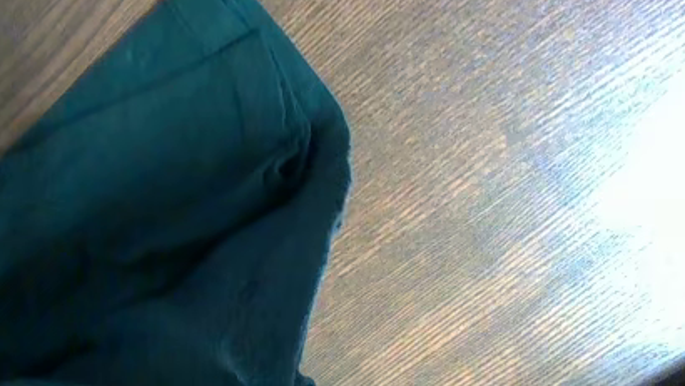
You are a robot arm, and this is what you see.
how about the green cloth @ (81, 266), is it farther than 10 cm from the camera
Yep.
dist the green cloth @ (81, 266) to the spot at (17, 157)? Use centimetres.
7.3 cm.
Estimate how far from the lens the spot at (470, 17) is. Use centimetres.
26.1 cm.
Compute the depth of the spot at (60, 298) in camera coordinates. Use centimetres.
29.3 cm.
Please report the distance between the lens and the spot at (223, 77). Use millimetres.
269 mm.
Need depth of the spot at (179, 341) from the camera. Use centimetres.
27.3 cm.
